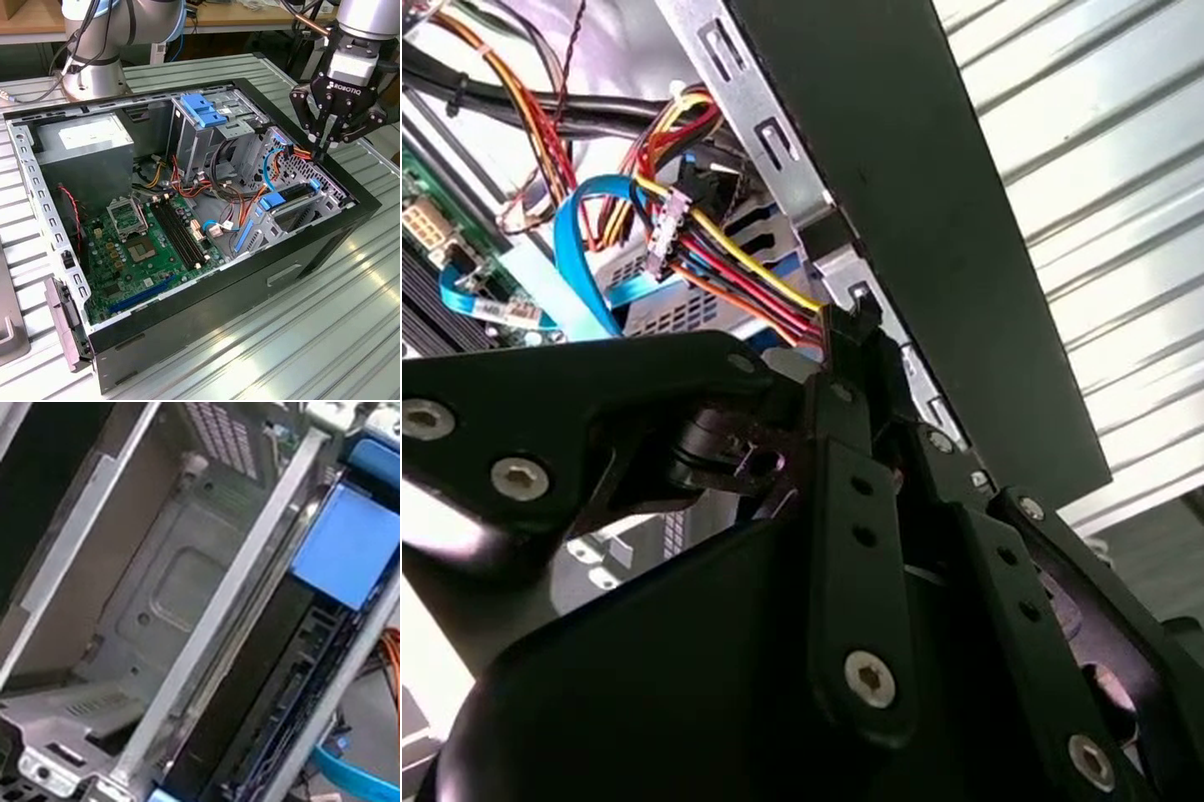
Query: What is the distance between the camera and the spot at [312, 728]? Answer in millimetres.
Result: 198 mm
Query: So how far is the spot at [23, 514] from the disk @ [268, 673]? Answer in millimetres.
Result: 75 mm
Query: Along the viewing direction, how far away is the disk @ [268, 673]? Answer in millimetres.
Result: 195 mm
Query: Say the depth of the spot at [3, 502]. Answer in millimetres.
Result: 185 mm
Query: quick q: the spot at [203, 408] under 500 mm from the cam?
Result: Yep
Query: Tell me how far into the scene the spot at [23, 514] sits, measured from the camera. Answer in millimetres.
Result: 184 mm
